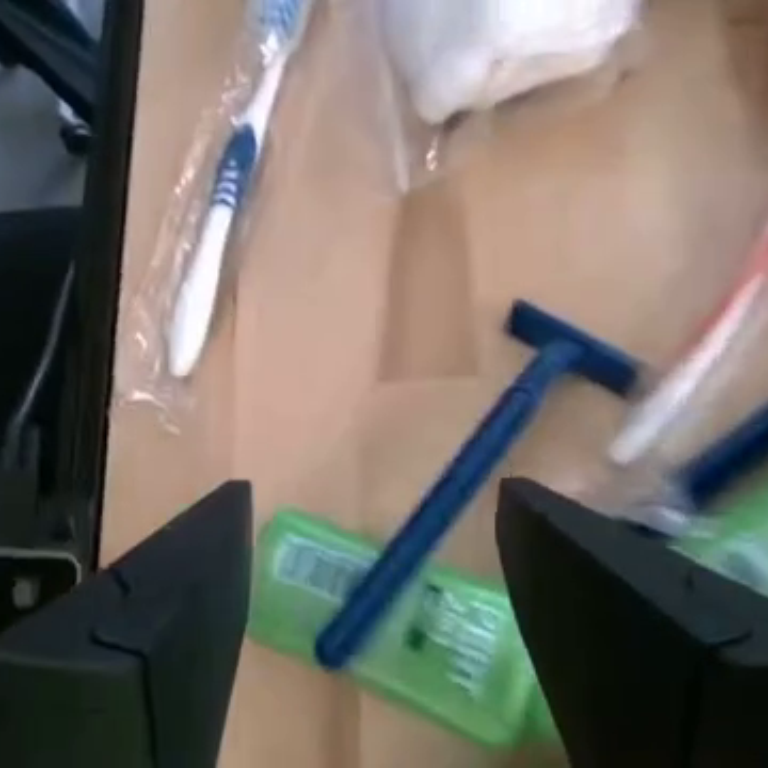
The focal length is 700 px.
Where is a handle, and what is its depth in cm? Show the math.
Location: (342, 638)
Edges: (322, 664), (564, 341)
Span in pixels = sqrt((564 - 322)^2 + (664 - 341)^2) = 404 px
Physical span ≈ 10.3 cm
Depth = focal length * physical span / span in pixels = 700 * 10.3 / 404 = 17.8 cm
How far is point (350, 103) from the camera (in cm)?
23.4
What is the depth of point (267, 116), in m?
0.245
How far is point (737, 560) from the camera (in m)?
0.141
